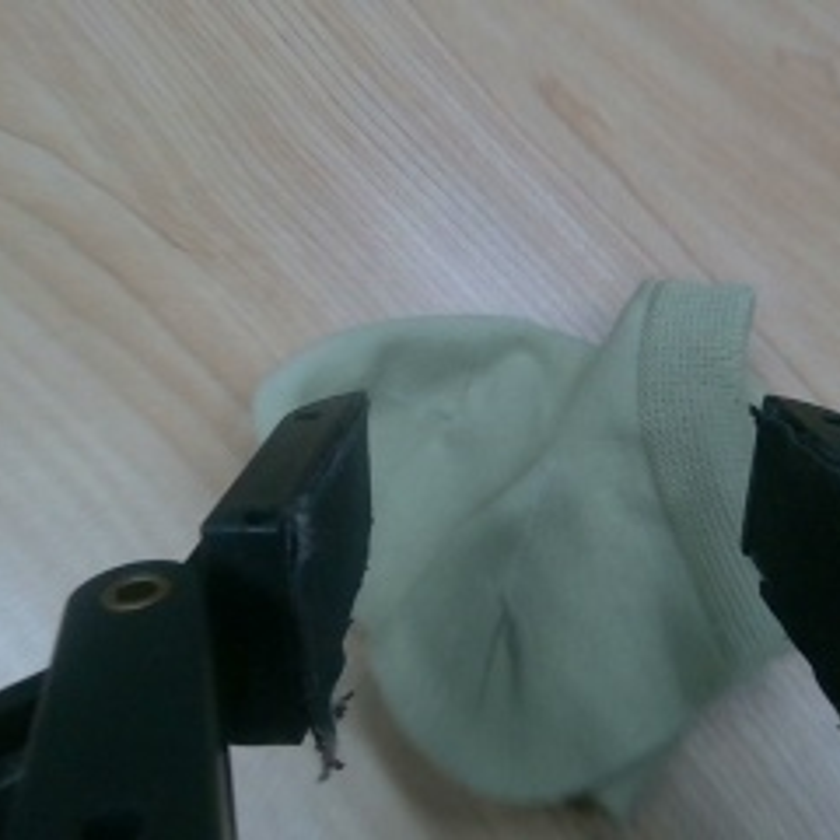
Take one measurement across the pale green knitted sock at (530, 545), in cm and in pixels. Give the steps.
Real size ≈ 8.1 cm
Edge pixels: (498, 321), (567, 795)
Apparent size = √((567 - 498)² + (795 - 321)²) = 479 px
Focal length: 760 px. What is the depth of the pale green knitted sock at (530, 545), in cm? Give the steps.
Depth = focal length · real size / apparent size = 760 · 8.1 / 479 = 12.9 cm
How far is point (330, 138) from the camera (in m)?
0.17
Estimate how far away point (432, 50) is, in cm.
18.5
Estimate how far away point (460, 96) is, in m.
0.18
